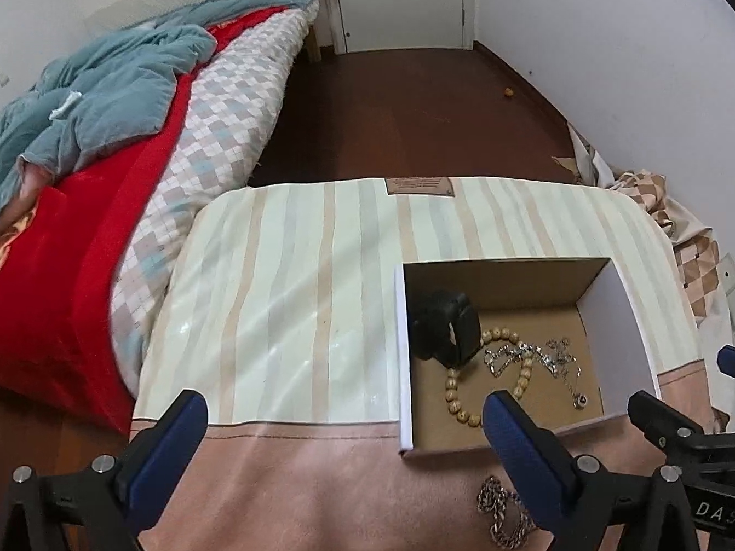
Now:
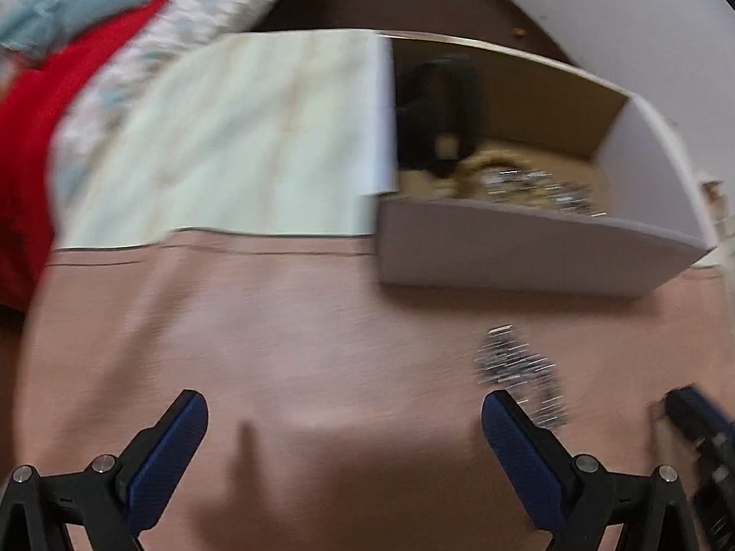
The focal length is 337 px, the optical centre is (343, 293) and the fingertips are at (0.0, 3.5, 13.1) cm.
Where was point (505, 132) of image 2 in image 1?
[502, 303]
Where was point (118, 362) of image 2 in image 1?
[220, 518]
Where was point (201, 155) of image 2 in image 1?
[255, 346]
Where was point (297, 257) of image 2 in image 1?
[344, 441]
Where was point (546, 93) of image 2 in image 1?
[533, 278]
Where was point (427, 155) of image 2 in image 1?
[438, 344]
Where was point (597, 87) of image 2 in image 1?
[577, 263]
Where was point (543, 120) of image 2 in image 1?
[532, 293]
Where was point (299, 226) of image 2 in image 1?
[343, 415]
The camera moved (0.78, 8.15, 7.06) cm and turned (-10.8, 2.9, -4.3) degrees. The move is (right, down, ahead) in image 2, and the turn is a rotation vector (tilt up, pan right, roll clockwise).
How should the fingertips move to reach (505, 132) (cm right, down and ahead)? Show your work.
Same point in image 1: (502, 303)
Lens distortion: too large to triangulate
Depth by eye: about 19.2 cm
Right of the camera: about 11.1 cm
Down from the camera: about -11.1 cm
From the fingertips = (right, down, depth) - fingertips = (11.1, -11.1, 19.2) - (0.0, 3.5, 13.1) = (11.1, -14.6, 6.1) cm
If I closed now, would that point be between the fingertips? no
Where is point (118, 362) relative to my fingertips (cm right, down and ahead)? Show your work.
Same point in image 1: (220, 518)
Lens distortion: noticeable, but triangulation still works here
With the camera's turn undone = (220, 518) rotated by (10.8, -2.9, 4.3) degrees = (200, 430)
Parallax in x = 200 - 118 = 82 px
Pixels from centre = 200 - 343 = -143 px
Depth = (focal length * move right - pixels from centre * move ahead) / parallax = (337 * 0.78 - (-143) * 7.06) / 82 = (262.86 - (-1009.58)) / 82 = 1272.44 / 82 = 15.5 cm
Right of the camera: about -12.6 cm
Down from the camera: about 3.9 cm
From the fingertips = (right, down, depth) - fingertips = (-12.6, 3.9, 15.5) - (0.0, 3.5, 13.1) = (-12.6, 0.4, 2.4) cm
If I closed now, would that point be between the fingertips? no
